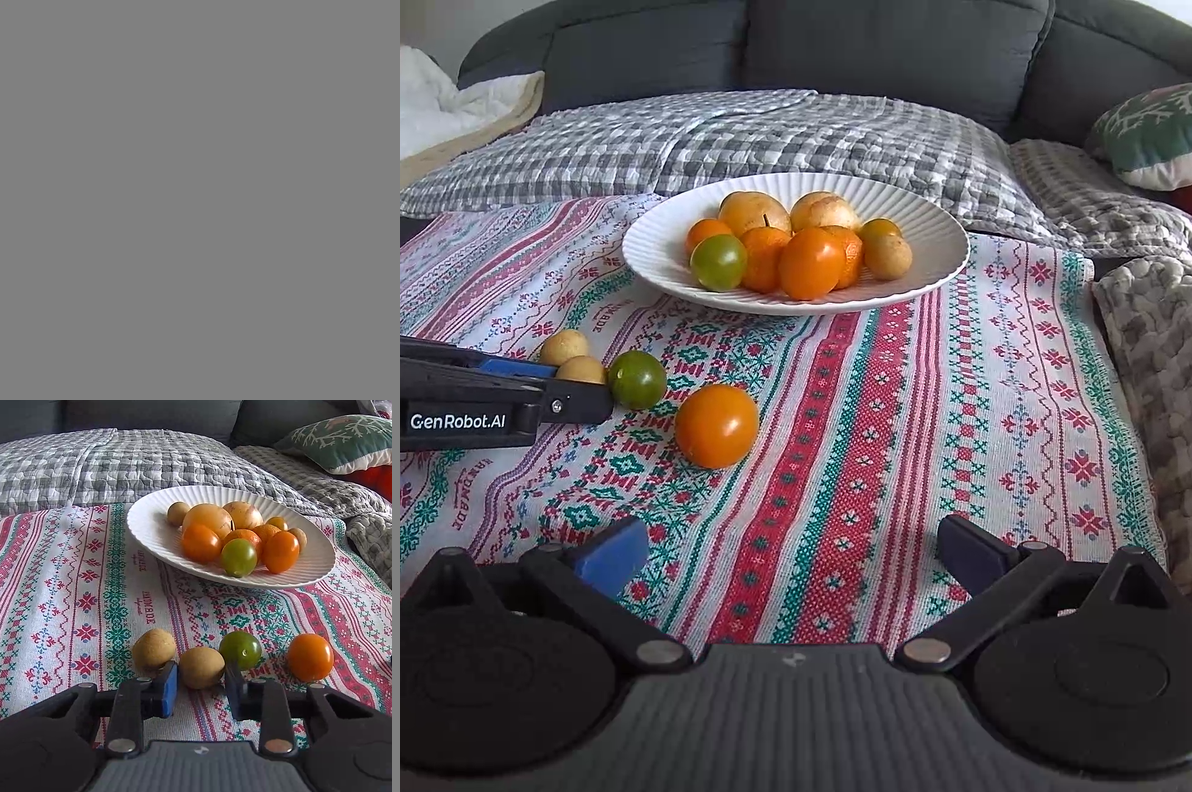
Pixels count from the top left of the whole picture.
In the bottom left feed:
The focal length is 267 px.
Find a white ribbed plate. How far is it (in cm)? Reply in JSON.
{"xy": [151, 530], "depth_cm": 23.9}
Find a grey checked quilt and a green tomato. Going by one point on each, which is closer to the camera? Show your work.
Grey checked quilt: at (66, 466), depth ≈ 29.5 cm
Green tomato: at (240, 650), depth ≈ 16.0 cm
Comparison: 16.0 < 29.5
Closer: green tomato
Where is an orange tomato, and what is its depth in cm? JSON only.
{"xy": [310, 657], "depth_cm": 16.3}
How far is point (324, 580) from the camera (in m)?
0.269
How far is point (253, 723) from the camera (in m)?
0.146
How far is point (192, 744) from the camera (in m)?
0.062
